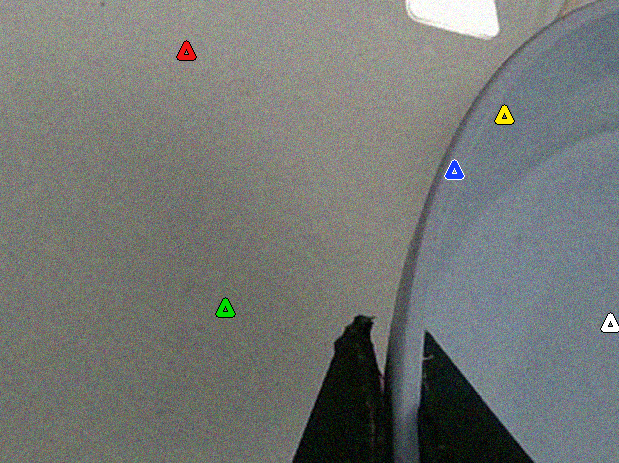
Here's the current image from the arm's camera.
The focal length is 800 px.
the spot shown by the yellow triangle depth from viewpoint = 12 cm
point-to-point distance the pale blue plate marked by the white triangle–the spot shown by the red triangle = 34 cm
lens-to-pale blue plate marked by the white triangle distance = 14 cm
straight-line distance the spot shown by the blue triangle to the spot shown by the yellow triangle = 2 cm
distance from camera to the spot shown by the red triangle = 43 cm
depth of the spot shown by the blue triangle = 10 cm
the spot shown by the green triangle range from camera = 38 cm
